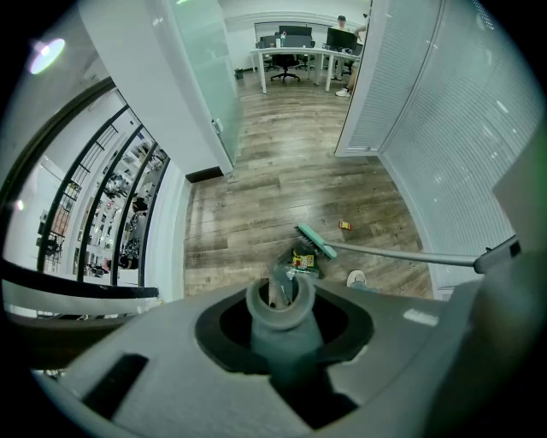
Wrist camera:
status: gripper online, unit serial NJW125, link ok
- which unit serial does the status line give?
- Serial NJW125
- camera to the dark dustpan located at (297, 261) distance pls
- 65.5 centimeters
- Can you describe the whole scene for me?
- It's a fisheye view of an office corridor with wood-look flooring, and a green broom head sits by a dark dustpan with some litter in it. A small yellow item lies on the floor nearby. Through an open doorway at the back there are white desks with monitors and office chairs, and people at the right.
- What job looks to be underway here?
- Looks like litter is being swept off the floor into a dustpan.
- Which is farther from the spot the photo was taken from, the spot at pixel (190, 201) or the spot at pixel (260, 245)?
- the spot at pixel (190, 201)
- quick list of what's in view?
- A green broom with a grey handle, a dark dustpan holding litter, a small yellow item on the floor, a glass door, desks, monitors, office chairs and some people in the back.
